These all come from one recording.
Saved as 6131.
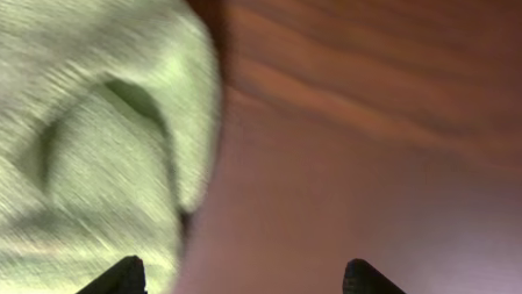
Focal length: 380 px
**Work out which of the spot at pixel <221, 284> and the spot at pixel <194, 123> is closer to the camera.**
Closer: the spot at pixel <194, 123>

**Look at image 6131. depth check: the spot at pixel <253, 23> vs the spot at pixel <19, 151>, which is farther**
The spot at pixel <253, 23> is more distant.

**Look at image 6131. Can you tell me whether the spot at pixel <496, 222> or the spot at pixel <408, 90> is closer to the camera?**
The spot at pixel <408, 90> is closer to the camera.

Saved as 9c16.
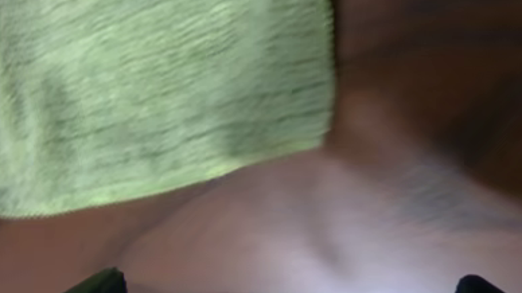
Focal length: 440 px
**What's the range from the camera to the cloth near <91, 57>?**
It's about 167 millimeters away.

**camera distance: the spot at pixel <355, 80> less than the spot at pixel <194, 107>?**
yep

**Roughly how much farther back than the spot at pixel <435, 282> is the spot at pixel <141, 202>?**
Roughly 45 millimeters farther from the camera.

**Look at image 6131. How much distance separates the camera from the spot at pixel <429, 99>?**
I'd estimate 245 millimeters.

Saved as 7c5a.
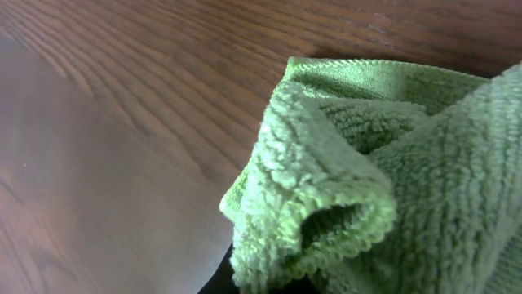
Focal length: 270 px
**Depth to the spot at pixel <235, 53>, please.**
The camera is 184 millimeters from the spot at pixel <235, 53>.

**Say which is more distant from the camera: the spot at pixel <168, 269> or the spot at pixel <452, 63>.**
The spot at pixel <168, 269> is further.

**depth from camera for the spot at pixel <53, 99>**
Close to 310 millimeters.

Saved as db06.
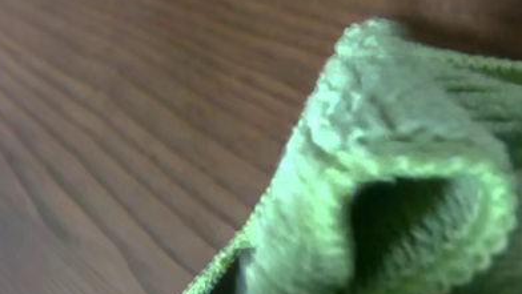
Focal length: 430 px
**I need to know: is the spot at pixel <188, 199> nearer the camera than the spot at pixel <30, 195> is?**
yep

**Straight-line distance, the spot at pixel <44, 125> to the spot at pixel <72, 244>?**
I'd say 61 millimeters.

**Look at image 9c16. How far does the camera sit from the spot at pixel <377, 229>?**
The depth is 133 millimeters.

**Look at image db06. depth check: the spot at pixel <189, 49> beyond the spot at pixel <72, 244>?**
nope

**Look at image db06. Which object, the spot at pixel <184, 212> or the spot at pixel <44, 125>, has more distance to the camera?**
The spot at pixel <44, 125> is further away.

